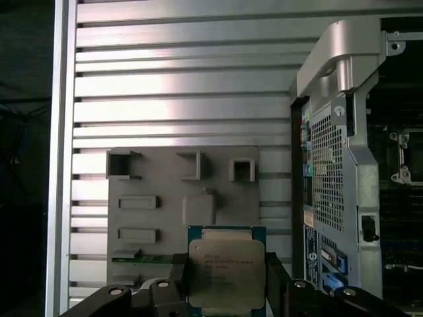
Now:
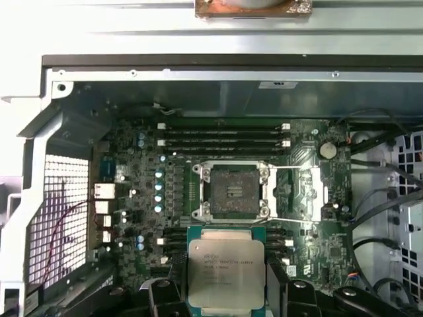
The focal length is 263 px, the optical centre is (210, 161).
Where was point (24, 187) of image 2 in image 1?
[349, 134]
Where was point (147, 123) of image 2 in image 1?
hidden
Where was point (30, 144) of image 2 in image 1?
[350, 98]
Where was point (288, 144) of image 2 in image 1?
out of view
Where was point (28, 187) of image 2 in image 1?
[352, 134]
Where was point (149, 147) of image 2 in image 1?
hidden
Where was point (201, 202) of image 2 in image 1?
[401, 166]
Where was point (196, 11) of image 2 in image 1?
out of view
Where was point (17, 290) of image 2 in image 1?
[374, 218]
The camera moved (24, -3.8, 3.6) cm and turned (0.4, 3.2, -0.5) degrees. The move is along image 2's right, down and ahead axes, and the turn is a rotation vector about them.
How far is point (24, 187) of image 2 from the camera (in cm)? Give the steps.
Same point in image 1: (349, 134)
Lens distortion: small
Corrected for the turn = (349, 134) rotated by (-0.4, -3.2, 0.5) degrees = (331, 138)
Shift in x = 331 - 24 = 307 px
Pixels from centre = 331 - 210 = 121 px
Depth = (focal length * move right - pixels from centre * move ahead) / shift = (263 * 24 - 121 * 3.6) / 307 = (6312 - 435.6) / 307 = 5876.4 / 307 = 19.1 cm
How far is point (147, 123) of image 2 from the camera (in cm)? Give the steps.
Same point in image 1: hidden, so can't triangulate
Depth by eye ~ 32.4 cm
